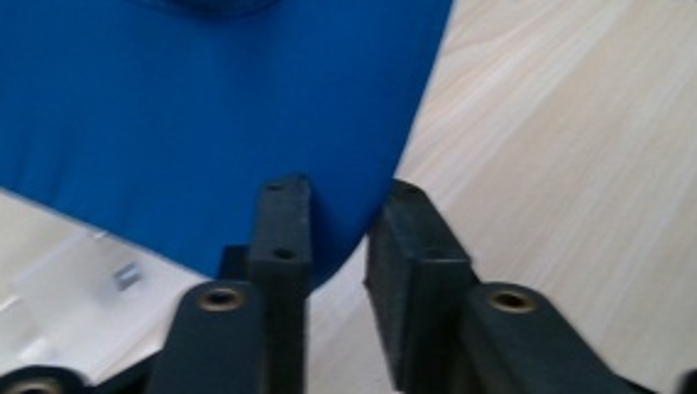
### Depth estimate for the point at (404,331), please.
Approximately 8.4cm

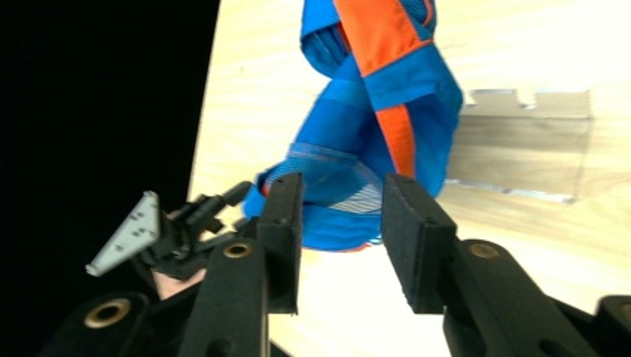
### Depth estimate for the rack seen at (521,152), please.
Approximately 25.6cm

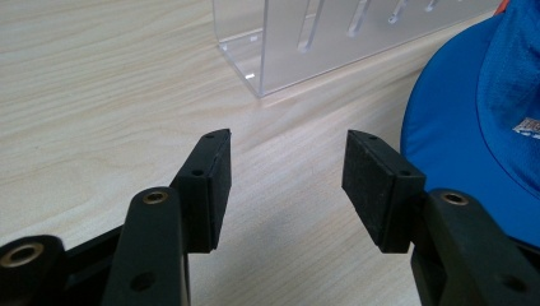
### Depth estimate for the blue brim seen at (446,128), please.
Approximately 15.8cm

